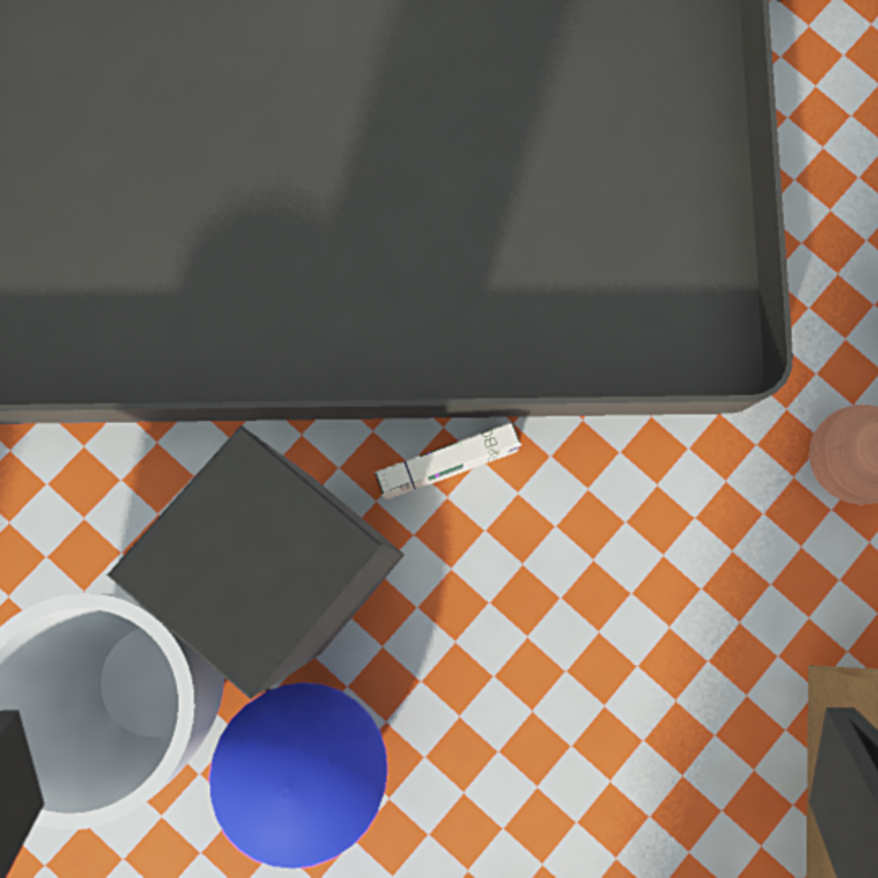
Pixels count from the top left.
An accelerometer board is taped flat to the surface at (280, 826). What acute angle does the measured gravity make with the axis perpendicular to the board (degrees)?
22 deg.
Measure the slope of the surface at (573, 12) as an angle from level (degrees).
0 deg.
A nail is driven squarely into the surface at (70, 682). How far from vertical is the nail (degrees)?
79 deg.
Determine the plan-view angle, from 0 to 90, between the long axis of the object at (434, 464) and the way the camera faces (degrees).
73 deg.
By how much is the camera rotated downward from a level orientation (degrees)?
82 deg.
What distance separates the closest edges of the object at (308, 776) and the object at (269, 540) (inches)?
0.3 inches.
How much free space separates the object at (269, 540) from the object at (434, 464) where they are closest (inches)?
0.5 inches.
